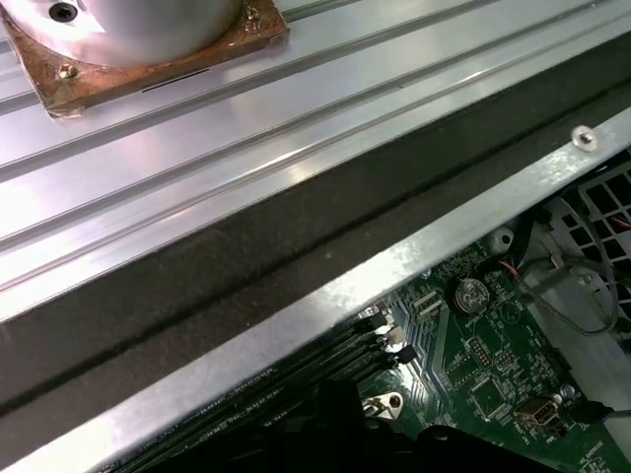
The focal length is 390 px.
### Estimate how far from the lens the spot at (489,86) is. Use centimeters.
The camera is 29.1 cm from the spot at (489,86).

### What is the distance between the camera and the spot at (207,39), in centimeters?
24.3 cm or so.

### how far apart the spot at (394,370) and the spot at (516,429)
Use centimeters.
Close to 7.2 cm.

### Estimate the camera's range to the spot at (516,429). Use centimeters.
Roughly 20.0 cm.

### The spot at (554,405) is how far from the spot at (116,58), in centimeters?
Roughly 30.4 cm.

